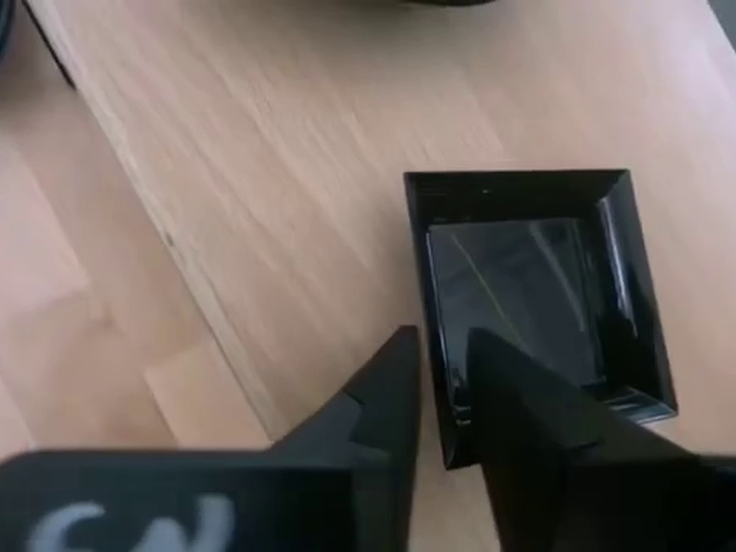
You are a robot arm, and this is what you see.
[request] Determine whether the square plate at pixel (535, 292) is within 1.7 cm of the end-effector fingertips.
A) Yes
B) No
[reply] B
